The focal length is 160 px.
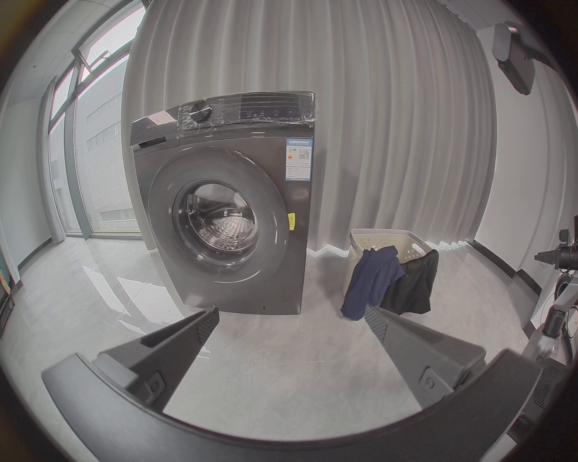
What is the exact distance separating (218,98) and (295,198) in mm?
342

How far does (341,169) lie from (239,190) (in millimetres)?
788

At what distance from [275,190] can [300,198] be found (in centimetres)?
7.2

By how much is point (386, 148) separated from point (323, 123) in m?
0.431

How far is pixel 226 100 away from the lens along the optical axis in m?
0.310

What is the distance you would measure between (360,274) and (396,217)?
79.5cm

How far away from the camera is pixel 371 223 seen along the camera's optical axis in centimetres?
105.4

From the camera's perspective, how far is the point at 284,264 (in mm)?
529

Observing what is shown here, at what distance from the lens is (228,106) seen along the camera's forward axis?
1.031ft

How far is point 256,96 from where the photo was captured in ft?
1.016

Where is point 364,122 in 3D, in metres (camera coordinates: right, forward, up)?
(0.442, 0.753, 0.639)

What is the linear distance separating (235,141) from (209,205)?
0.811 feet

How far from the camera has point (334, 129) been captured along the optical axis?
79.5 cm

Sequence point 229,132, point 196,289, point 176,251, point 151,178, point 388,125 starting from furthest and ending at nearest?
1. point 388,125
2. point 196,289
3. point 176,251
4. point 151,178
5. point 229,132

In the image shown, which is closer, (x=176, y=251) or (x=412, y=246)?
(x=176, y=251)

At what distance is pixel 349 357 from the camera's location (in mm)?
484

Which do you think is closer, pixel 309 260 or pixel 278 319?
pixel 278 319

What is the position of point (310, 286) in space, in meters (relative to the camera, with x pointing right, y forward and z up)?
(0.123, 0.850, -0.312)

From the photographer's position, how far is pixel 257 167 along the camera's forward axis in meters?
0.391

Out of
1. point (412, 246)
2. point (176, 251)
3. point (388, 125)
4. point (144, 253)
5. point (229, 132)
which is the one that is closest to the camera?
point (229, 132)

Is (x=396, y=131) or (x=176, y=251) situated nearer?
(x=176, y=251)

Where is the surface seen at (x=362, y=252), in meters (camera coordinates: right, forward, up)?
(0.276, 0.554, -0.082)

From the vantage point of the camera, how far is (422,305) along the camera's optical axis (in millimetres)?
520
